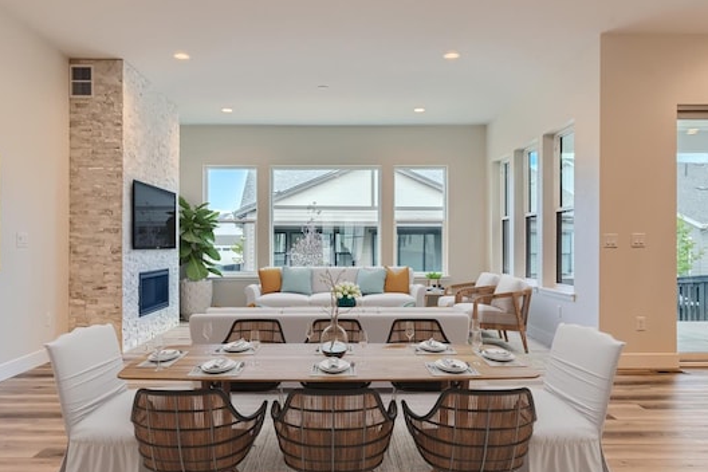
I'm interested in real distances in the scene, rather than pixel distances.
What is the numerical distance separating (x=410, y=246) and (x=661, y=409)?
5.50 m

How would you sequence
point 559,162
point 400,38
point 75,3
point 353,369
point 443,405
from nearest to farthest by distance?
point 443,405 → point 353,369 → point 75,3 → point 400,38 → point 559,162

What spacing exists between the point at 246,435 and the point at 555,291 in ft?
15.7

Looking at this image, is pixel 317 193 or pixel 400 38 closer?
pixel 400 38

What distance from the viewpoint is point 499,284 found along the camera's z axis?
21.3 ft

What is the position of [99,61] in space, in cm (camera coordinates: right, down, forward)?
(-287, -197, 555)

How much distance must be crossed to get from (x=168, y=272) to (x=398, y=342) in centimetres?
476

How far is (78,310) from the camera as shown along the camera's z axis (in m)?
5.41

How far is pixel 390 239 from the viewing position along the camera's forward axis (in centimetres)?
892

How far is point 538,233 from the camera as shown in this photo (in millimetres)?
6480

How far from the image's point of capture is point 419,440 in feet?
6.89

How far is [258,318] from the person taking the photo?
11.6ft

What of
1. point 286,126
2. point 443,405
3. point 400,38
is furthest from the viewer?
point 286,126

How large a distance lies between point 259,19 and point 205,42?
2.74 feet

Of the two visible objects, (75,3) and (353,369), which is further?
(75,3)

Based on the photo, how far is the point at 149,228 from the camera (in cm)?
626

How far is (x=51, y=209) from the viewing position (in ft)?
16.8

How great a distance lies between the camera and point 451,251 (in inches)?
351

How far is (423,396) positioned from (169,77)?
197 inches

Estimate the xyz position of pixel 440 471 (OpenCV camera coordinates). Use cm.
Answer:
(36, 97, 203)

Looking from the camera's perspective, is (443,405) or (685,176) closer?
(443,405)

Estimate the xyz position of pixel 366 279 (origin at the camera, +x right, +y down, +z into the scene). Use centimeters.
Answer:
(19, 67, 758)

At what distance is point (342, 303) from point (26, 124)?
372 cm
